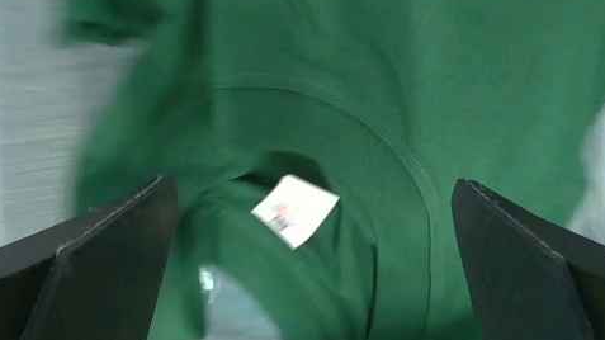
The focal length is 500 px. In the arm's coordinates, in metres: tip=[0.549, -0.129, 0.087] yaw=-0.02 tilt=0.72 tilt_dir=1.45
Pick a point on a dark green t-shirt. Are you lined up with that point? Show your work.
Dark green t-shirt: pixel (383, 12)
Going straight down, the gripper lands at: (300, 141)
Error right in the picture ≈ 0.035 m
Error up in the picture ≈ 0.056 m
Picture right, in the arm's axes = (cos(yaw), sin(yaw)) = (cos(-0.02), sin(-0.02)) = (1.000, -0.020)
Picture up, in the arm's axes = (-sin(yaw), cos(yaw)) = (0.020, 1.000)
Move = error right × picture right + error up × picture up = 0.035 × (1.000, -0.020) + 0.056 × (0.020, 1.000) = (0.036, 0.055) m
Goal = tip + move = (0.549, -0.129) + (0.036, 0.055) = (0.585, -0.074) m
Length of the move = √(0.036² + 0.055²) = 0.066 m
Lined up (within 0.02 m)? 0.066 ≥ 0.02, so no
